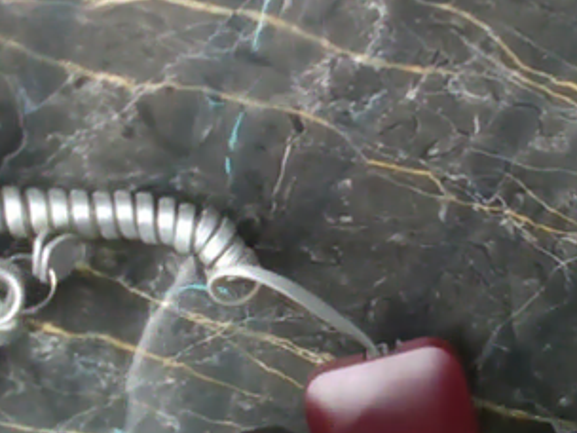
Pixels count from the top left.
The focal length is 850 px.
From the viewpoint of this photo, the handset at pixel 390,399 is 24 centimeters away.
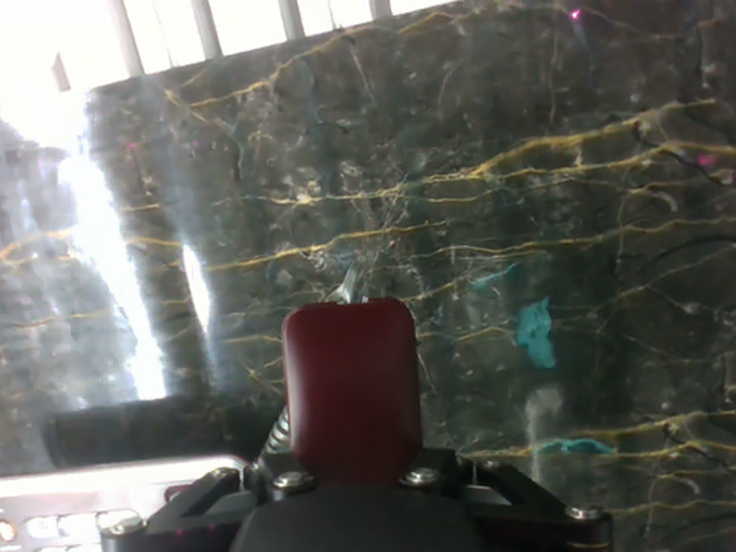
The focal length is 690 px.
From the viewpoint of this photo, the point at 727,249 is 30 centimeters away.
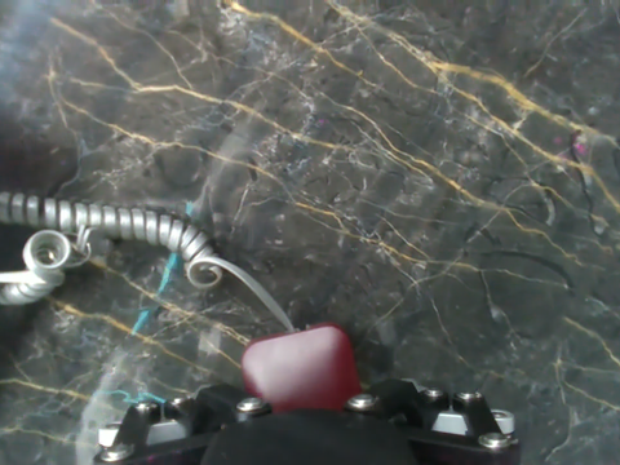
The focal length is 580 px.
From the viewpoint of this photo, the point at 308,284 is 26 centimeters away.
